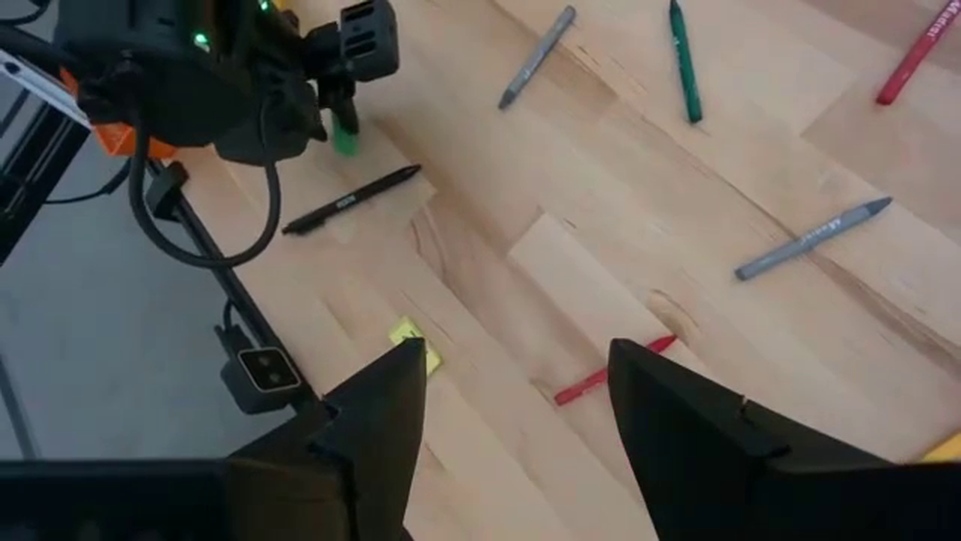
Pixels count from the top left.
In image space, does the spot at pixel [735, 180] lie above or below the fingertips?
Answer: above
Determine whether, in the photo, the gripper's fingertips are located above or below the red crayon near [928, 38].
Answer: below
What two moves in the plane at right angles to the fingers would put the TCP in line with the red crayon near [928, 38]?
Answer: 24.4cm right, 8.4cm up
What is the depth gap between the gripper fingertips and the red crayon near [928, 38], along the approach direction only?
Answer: ~20.6cm
